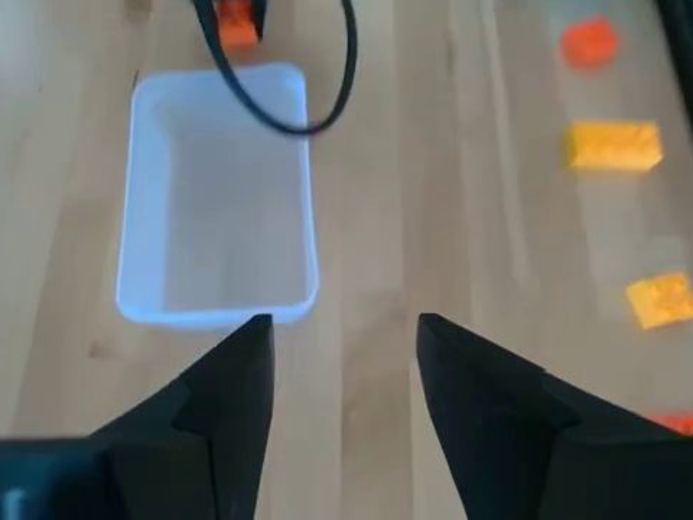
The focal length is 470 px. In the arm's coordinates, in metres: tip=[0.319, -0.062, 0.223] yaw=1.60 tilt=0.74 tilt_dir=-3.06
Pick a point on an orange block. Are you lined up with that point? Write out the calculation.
Orange block: at (589, 38)
Where the gripper would land if lowered vertically: (342, 413)
Gap right in the picture ~ 0.222 m
Gap up in the picture ~ 0.306 m
Picture right, in the arm's axes = (cos(yaw), sin(yaw)) = (cos(1.60), sin(1.60)) = (-0.029, 1.000)
Picture up, in the arm's axes = (-sin(yaw), cos(yaw)) = (-1.000, -0.029)
Move = gap right * picture right + gap up * picture up = 0.222 * (-0.029, 1.000) + 0.306 * (-1.000, -0.029) = (-0.312, 0.213) m
Goal = tip + move = (0.319, -0.062) + (-0.312, 0.213) = (0.007, 0.151) m
Distance to move = sqrt((-0.312)**2 + 0.213**2) = 0.378 m
Lined up (within 0.02 m)? 0.378 >= 0.02, so no
